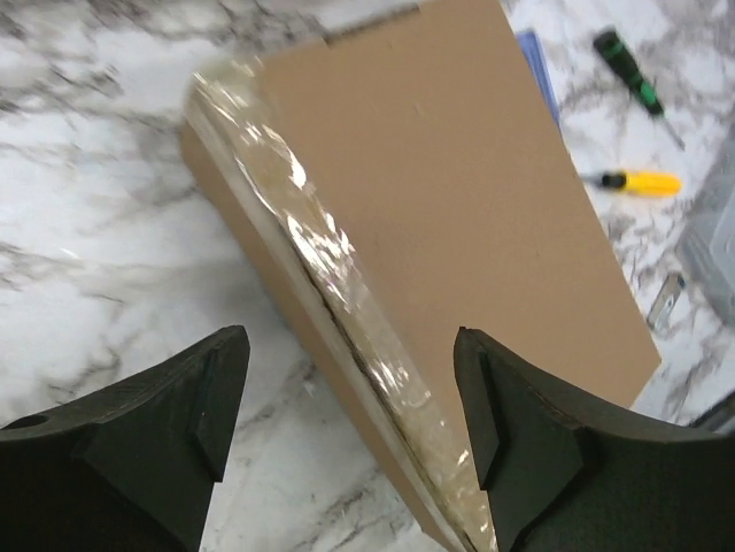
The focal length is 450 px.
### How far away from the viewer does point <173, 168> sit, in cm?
about 22.8 cm

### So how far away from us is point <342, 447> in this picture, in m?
about 0.269 m

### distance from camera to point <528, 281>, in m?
about 0.244 m

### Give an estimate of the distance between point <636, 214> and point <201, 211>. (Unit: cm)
about 36.7 cm

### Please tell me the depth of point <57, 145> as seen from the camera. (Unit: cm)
about 20.6 cm

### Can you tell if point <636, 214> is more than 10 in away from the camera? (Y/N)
Y

